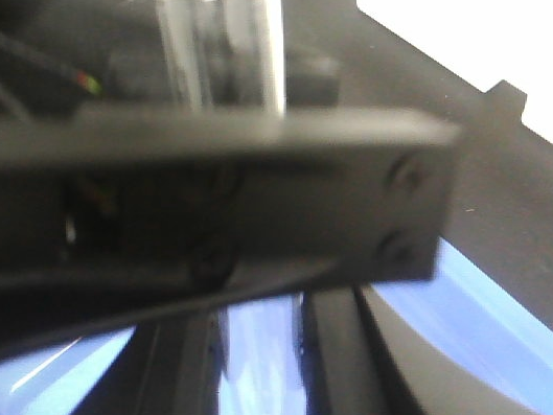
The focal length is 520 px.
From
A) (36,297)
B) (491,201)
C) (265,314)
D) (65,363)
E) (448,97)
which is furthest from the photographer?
(448,97)

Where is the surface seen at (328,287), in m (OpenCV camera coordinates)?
(0.007, 0.010, 0.068)

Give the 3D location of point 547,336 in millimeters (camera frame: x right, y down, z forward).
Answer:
(135, 64, 270)

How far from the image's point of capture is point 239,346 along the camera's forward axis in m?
0.118

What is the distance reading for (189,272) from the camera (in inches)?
2.44

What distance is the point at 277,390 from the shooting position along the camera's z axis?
12.5 cm

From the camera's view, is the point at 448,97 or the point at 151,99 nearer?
the point at 151,99

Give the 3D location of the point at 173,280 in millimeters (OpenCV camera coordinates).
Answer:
(-12, 9, 62)

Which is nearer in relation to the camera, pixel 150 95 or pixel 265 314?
pixel 150 95

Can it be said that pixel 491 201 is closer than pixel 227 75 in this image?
No

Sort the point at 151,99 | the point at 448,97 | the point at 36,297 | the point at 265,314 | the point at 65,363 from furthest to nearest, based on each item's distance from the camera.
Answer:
1. the point at 448,97
2. the point at 65,363
3. the point at 265,314
4. the point at 151,99
5. the point at 36,297

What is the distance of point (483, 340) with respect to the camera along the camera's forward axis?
0.880ft

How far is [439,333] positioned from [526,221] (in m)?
0.096

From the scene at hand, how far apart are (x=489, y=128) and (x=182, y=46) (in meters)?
0.332

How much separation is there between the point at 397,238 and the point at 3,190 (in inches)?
1.79

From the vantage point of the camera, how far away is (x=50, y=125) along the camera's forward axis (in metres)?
0.056

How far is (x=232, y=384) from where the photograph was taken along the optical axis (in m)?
0.122

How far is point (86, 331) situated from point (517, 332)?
0.248 metres

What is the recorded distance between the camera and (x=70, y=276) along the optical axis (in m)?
0.058

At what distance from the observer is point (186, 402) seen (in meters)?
0.076

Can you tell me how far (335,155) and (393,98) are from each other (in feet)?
1.125

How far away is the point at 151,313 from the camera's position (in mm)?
65

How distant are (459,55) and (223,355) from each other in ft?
1.013
